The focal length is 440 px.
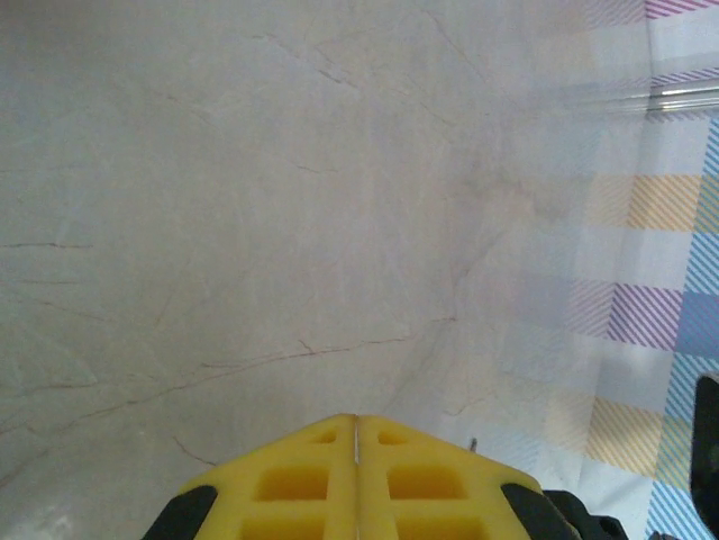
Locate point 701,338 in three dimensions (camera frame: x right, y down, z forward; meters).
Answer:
(0.476, 0.091, 0.596)

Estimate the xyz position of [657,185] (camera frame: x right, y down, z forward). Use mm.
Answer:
(467, -132, 670)

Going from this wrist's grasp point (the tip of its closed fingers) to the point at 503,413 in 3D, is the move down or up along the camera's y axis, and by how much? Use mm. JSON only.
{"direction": "down", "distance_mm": 57}

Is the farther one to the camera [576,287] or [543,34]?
[576,287]

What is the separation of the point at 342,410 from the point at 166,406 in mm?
65

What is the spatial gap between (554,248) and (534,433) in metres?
0.150

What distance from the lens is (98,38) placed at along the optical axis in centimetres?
7.8

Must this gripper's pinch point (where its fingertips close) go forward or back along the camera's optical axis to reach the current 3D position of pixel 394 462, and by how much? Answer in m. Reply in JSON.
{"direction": "back", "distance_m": 0.023}

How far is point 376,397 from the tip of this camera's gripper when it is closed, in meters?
0.073

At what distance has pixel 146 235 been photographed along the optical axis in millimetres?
90

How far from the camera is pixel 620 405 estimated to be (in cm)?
62.9

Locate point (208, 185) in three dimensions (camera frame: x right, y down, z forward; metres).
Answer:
(-0.033, -0.019, 0.099)

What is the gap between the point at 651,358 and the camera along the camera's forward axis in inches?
24.49

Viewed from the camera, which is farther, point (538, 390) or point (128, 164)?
point (538, 390)

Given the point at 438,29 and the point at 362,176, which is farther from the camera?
the point at 438,29

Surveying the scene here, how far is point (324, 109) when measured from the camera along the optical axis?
12.5cm

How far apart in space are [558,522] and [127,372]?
81 millimetres

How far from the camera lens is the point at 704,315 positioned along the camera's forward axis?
0.600 m

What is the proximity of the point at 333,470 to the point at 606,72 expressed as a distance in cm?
45.2

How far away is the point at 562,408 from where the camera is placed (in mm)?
425

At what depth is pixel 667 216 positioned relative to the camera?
65.2cm

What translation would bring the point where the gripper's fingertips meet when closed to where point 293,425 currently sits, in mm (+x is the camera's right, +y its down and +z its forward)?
(-18, 11, 38)

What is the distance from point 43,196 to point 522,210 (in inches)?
9.74

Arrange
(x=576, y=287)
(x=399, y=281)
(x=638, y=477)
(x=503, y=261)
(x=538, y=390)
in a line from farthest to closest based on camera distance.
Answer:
(x=638, y=477) > (x=576, y=287) > (x=538, y=390) > (x=503, y=261) > (x=399, y=281)

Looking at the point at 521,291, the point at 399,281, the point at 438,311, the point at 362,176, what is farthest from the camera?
the point at 521,291

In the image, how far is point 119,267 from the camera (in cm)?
8.6

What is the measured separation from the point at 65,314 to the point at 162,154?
3.6cm
